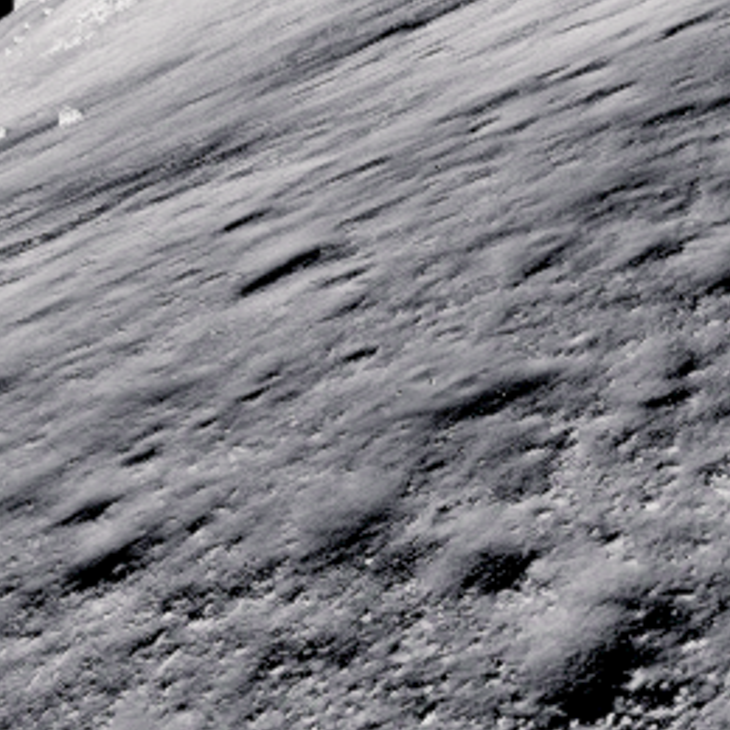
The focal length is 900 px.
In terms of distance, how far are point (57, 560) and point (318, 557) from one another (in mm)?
2619

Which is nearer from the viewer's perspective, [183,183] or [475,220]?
[475,220]

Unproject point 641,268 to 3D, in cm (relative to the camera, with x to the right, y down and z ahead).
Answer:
(250, -97, 867)

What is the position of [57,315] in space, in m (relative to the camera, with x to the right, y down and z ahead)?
(-5.00, -0.81, 14.23)

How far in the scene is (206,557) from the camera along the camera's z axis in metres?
7.26

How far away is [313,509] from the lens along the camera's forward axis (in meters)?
7.29

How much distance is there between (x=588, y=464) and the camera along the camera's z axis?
6.61 meters

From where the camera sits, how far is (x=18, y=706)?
6.56 meters

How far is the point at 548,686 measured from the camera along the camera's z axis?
5.24m

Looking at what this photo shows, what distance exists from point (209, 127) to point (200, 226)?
9.12m

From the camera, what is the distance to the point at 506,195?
11585 mm

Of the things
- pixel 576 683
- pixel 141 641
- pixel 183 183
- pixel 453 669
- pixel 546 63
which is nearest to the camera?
pixel 576 683

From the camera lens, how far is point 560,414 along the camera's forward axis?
720 centimetres

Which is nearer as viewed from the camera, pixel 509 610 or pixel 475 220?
pixel 509 610

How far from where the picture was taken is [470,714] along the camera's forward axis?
17.3ft

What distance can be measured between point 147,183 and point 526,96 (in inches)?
373

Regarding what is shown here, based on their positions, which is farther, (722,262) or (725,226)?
(725,226)

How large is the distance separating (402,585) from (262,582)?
3.60 feet

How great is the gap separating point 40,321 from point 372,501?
9091 mm

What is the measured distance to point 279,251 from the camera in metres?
12.9

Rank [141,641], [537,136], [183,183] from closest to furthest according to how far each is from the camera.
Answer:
[141,641] → [537,136] → [183,183]

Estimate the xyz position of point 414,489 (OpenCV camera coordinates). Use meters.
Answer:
(0.31, 0.83, 7.05)

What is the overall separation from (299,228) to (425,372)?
5.64 metres
